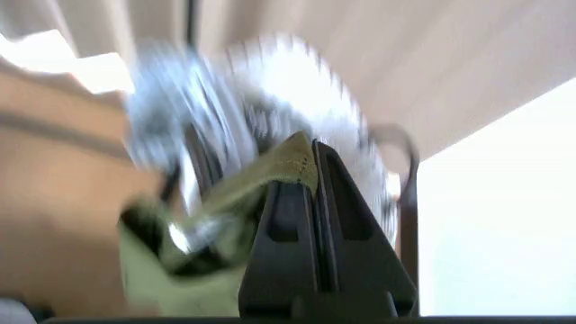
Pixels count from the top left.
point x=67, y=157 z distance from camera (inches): 27.7
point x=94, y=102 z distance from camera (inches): 30.6
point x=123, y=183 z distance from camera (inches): 28.4
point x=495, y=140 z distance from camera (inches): 30.3
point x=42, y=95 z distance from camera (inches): 29.1
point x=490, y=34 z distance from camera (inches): 25.0
